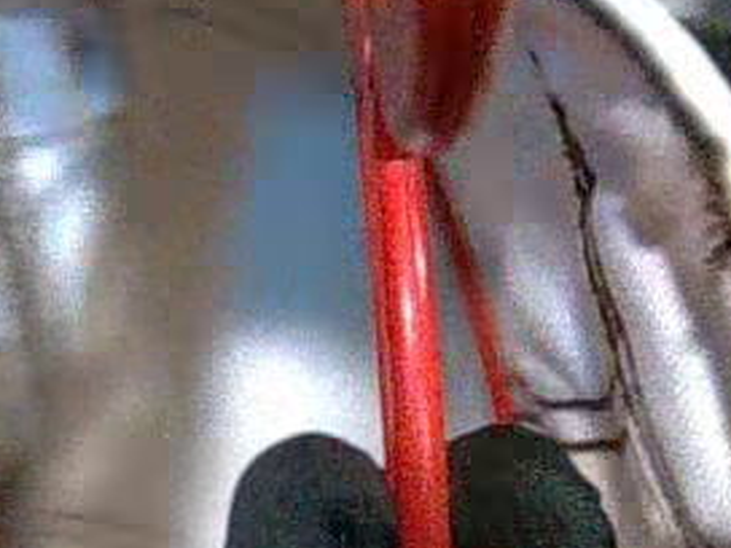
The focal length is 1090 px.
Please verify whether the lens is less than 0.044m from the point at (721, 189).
No

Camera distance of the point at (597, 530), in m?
Roughly 0.074m

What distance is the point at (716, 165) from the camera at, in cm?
Roughly 8.5cm

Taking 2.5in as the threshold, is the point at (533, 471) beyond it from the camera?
Yes

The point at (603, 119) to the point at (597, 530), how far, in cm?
Roughly 3.6cm

